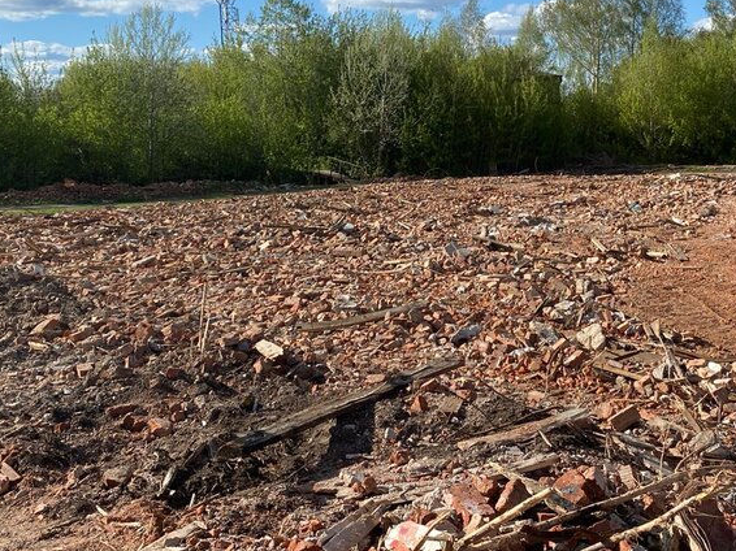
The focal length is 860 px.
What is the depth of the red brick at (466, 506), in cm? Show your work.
Edges: (452, 484), (483, 520)
Actual size ≈ 19.1 cm
Size in the image = √((483 - 452)² + (520 - 484)²) = 48 px
Depth = focal length × actual size / size in the image = 860 × 19.1 / 48 = 342.2 cm
